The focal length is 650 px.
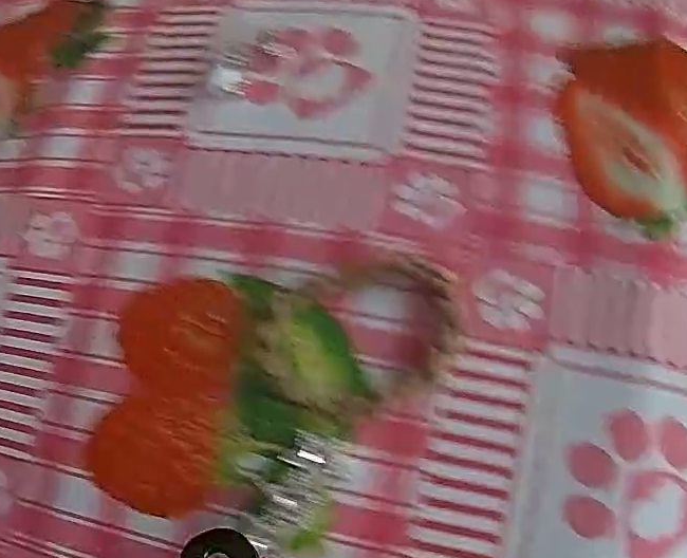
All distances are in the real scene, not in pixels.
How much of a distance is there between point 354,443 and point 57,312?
0.11 metres

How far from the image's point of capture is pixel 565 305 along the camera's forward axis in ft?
0.63

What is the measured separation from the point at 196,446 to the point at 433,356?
0.251 ft

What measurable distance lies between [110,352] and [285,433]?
0.215 feet

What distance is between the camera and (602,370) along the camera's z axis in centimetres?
18.4

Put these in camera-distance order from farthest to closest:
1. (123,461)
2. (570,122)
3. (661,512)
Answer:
(570,122) → (123,461) → (661,512)

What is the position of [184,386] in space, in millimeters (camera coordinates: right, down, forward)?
(-49, 33, 196)

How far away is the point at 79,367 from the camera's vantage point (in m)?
0.20

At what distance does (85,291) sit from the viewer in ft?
0.70

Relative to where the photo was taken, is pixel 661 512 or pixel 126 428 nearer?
pixel 661 512

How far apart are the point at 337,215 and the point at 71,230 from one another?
9.6 cm

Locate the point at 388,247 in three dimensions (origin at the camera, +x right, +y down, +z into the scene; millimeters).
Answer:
(14, -10, 204)

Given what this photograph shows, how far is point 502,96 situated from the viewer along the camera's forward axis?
220 mm

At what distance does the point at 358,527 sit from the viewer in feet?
0.58

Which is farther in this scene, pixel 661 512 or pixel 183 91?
pixel 183 91

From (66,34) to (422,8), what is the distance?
0.15 metres

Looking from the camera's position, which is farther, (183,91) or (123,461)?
(183,91)

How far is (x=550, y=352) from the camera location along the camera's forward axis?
0.19 meters

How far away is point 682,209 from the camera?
0.651 ft

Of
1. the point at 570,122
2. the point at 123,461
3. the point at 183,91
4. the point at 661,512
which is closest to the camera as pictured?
the point at 661,512

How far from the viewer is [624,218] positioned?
0.654 ft

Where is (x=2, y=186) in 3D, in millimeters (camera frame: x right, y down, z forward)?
(-132, -42, 232)

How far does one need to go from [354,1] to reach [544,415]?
168mm
